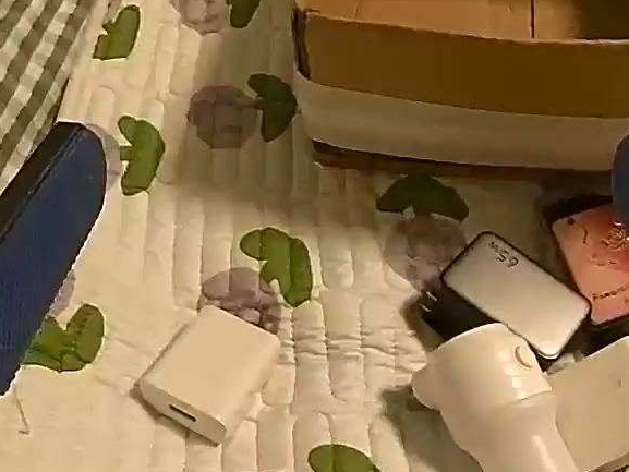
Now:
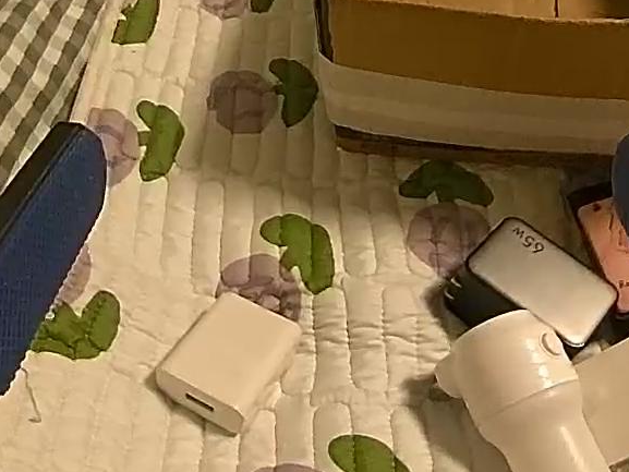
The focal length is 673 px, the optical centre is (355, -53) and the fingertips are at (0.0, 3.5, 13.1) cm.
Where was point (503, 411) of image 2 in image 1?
[478, 421]
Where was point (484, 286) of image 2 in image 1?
[460, 299]
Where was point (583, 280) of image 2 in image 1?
[557, 293]
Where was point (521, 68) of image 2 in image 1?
[495, 86]
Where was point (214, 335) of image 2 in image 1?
[195, 347]
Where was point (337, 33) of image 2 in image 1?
[314, 52]
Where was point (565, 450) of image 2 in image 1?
[538, 459]
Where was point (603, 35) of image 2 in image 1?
[575, 54]
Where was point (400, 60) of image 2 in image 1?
[376, 79]
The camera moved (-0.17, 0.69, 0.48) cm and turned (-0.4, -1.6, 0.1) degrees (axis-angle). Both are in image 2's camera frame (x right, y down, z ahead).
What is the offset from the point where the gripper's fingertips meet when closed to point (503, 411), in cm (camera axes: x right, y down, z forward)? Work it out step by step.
Match in image 1: (478, 421)
Lens distortion: too large to triangulate
Depth by eye ≈ 18.5 cm
Right of the camera ≈ 5.0 cm
Down from the camera ≈ 15.8 cm
From the fingertips = (right, down, depth) − fingertips = (5.0, 15.8, 18.5) − (0.0, 3.5, 13.1) = (5.0, 12.3, 5.4) cm
Between the fingers? no
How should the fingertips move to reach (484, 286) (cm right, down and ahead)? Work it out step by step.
Match in image 1: (460, 299)
Lens distortion: too large to triangulate
Depth by eye ≈ 24.7 cm
Right of the camera ≈ 5.3 cm
Down from the camera ≈ 13.9 cm
From the fingertips = (right, down, depth) − fingertips = (5.3, 13.9, 24.7) − (0.0, 3.5, 13.1) = (5.3, 10.4, 11.6) cm
Between the fingers? no
